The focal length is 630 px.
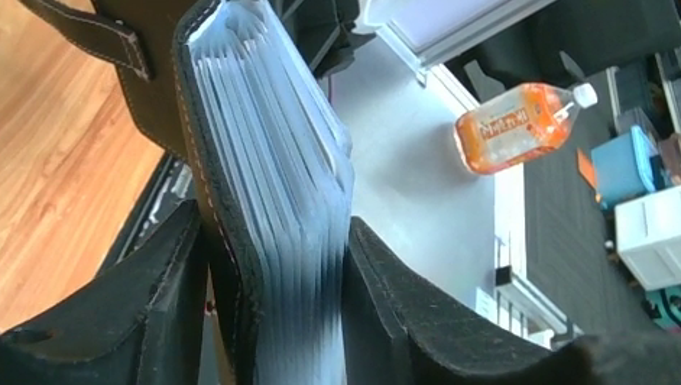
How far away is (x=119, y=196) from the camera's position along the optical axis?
1.659 feet

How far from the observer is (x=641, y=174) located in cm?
441.2

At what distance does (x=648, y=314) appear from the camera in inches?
169.13

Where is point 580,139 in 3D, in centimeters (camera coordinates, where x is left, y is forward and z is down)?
(-170.0, 460.7, -38.4)

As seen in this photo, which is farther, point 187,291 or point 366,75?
point 366,75

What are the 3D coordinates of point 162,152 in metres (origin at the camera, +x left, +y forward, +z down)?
(0.162, 0.554, -0.036)

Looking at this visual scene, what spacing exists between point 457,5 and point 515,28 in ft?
6.405

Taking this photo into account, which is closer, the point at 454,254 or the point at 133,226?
the point at 133,226

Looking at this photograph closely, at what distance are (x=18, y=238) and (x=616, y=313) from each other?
398.6 cm

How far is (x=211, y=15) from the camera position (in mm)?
126

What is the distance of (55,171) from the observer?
0.468 m

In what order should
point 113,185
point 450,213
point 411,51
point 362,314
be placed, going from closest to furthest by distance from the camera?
point 362,314 < point 113,185 < point 450,213 < point 411,51

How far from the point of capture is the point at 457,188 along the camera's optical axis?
3.127ft

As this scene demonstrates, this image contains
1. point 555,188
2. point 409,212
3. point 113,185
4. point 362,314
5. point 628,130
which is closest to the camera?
point 362,314

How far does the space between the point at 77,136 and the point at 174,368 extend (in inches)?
17.41

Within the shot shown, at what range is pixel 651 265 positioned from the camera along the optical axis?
4.051 meters

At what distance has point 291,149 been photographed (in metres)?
0.121

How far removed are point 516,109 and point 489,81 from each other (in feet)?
6.254

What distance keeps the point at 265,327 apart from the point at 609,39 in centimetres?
282.0

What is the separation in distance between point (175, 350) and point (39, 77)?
457mm

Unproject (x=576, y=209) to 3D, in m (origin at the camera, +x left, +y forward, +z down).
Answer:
(-1.450, 4.037, 0.095)

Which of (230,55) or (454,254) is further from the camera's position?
(454,254)

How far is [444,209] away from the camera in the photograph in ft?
2.958
